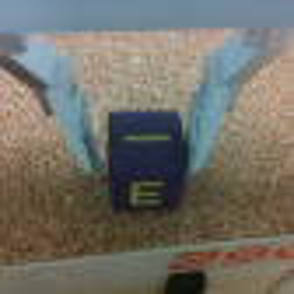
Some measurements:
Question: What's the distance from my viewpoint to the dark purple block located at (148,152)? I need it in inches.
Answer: The depth is 6.9 in.

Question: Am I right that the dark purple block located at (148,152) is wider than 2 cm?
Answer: yep

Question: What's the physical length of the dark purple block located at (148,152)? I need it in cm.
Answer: It comes to about 4.9 cm.

